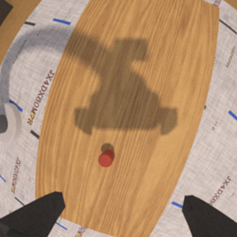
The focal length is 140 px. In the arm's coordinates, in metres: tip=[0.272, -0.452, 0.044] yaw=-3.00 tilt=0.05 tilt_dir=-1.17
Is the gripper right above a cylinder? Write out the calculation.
Cylinder: at (106, 158)
Spot straight below the gripper: (128, 160)
Offset right in the picture ≈ -0.033 m
Offset up in the picture ≈ 0.011 m
Picture right, in the arm's axes = (cos(yaw), sin(yaw)) = (cos(-3.00), sin(-3.00)) = (-0.990, -0.141)
Picture up, in the arm's axes = (-sin(yaw), cos(yaw)) = (0.141, -0.990)
Move = offset right × picture right + offset up × picture up = -0.033 × (-0.990, -0.141) + 0.011 × (0.141, -0.990) = (0.034, -0.006) m
Target = tip + move = (0.272, -0.452) + (0.034, -0.006) = (0.306, -0.458) m
Distance to move = √(0.034² + (-0.006)²) = 0.035 m
Lined up (within 0.02 m)? 0.035 ≥ 0.02, so no
